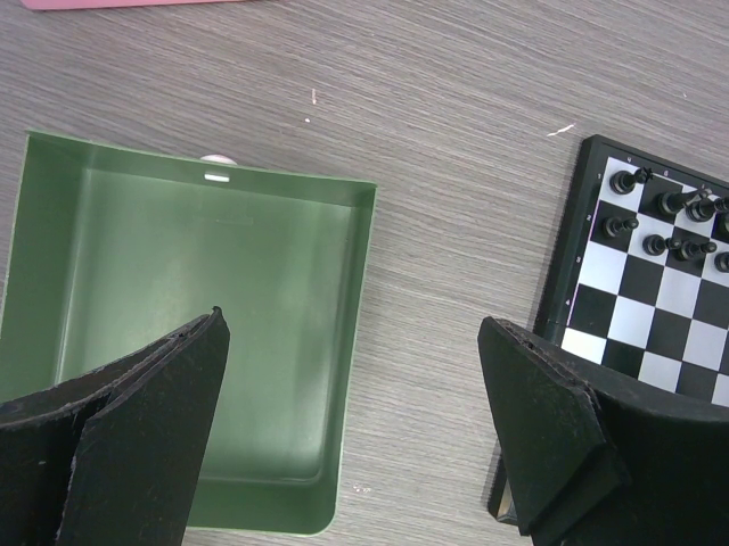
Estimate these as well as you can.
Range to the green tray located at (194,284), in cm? about 29.1 cm
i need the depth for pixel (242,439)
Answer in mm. about 292 mm
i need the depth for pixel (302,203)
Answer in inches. about 11.9 in
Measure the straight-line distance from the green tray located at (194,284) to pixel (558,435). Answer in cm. about 25.2 cm
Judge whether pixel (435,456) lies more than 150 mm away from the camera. yes
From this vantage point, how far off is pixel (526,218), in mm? about 328 mm
